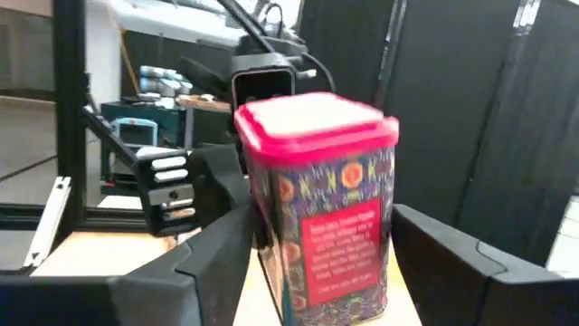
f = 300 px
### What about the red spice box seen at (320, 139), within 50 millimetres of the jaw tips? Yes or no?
yes

